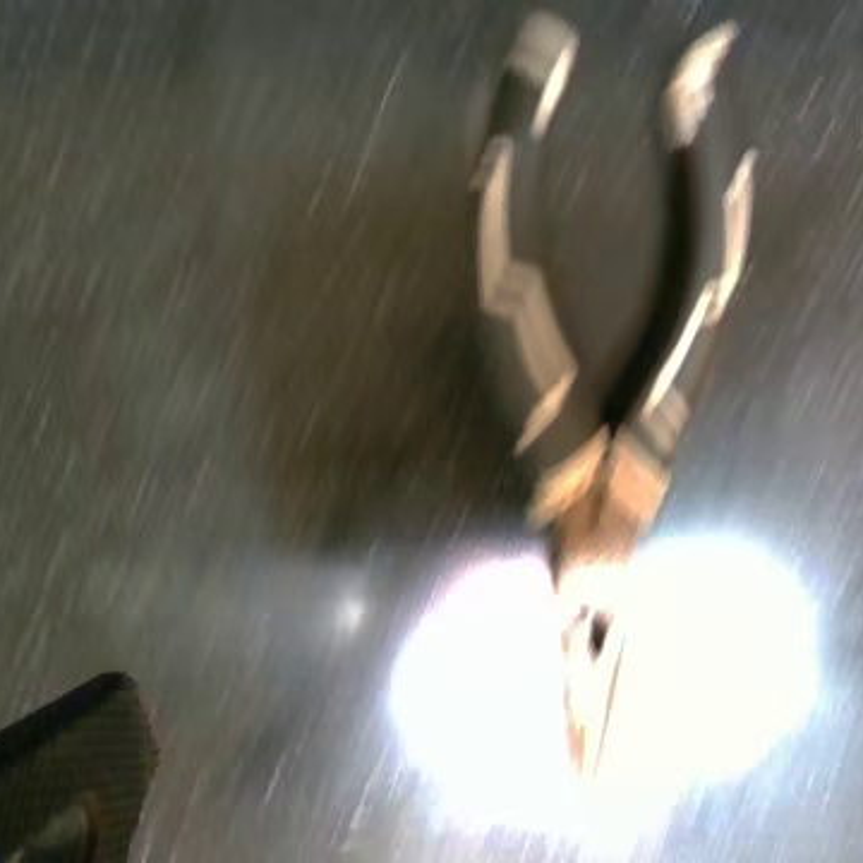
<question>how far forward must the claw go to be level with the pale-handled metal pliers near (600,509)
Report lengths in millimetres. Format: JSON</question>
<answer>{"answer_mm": 74}</answer>
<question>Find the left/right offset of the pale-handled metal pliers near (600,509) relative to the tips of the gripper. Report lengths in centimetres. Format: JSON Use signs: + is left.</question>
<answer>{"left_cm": -1.5}</answer>
